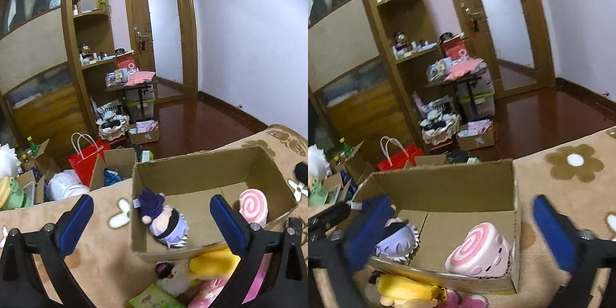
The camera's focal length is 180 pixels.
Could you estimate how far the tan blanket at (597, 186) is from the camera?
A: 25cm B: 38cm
A
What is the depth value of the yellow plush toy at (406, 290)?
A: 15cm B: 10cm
A
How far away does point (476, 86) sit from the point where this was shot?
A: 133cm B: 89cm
A
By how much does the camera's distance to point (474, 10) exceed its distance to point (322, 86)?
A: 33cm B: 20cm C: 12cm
A
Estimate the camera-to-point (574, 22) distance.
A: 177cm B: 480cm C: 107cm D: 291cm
C
